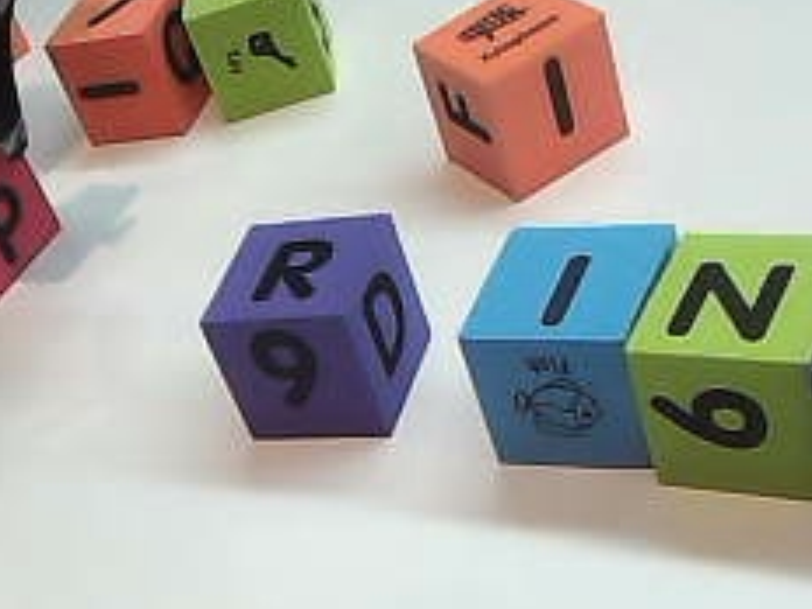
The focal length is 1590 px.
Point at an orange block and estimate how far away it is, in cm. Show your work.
Pixel: (526, 96)
Opposite edges: (441, 136), (606, 37)
Size in the image = √((606 − 441)² + (136 − 37)²) = 192 px
Actual size ≈ 7.2 cm
Depth = focal length × actual size / size in the image = 1590 × 7.2 / 192 = 59.6 cm
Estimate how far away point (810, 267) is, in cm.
42.2
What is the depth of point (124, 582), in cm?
49.9
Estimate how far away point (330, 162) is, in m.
0.641
